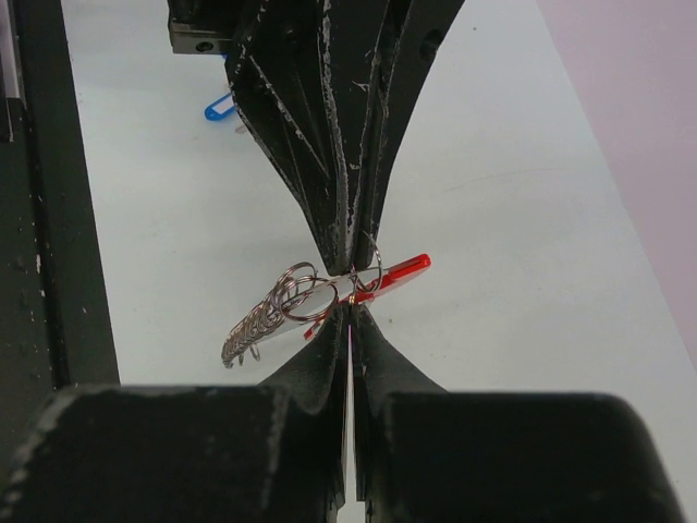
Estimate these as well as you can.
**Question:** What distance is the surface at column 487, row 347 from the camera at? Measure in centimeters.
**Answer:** Approximately 46.7 centimeters

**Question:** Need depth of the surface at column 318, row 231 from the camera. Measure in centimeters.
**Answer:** Approximately 15.1 centimeters

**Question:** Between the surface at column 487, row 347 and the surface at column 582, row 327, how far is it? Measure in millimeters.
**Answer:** Approximately 150 millimeters

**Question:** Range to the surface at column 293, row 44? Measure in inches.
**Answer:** Approximately 5.2 inches

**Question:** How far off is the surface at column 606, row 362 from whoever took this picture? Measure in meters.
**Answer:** Approximately 0.522 meters

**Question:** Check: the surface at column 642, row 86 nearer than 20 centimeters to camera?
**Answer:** No

